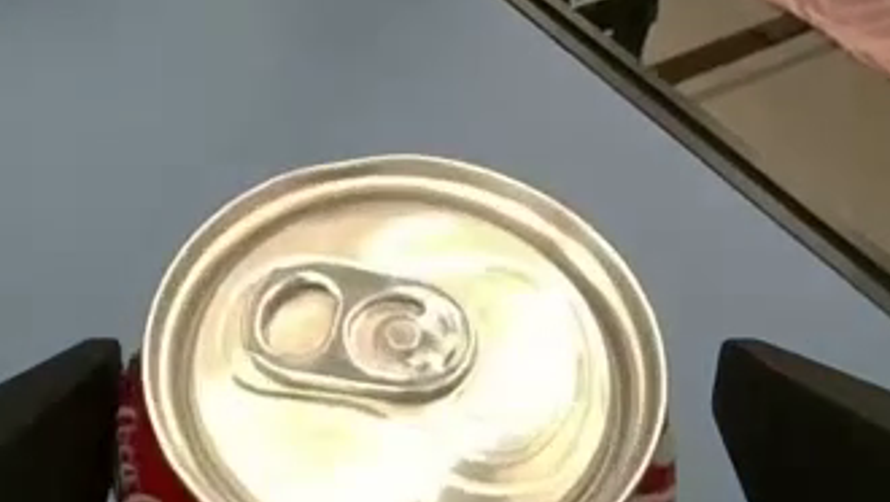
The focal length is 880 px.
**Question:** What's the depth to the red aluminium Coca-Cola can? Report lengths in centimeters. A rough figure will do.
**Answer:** around 9 centimetres

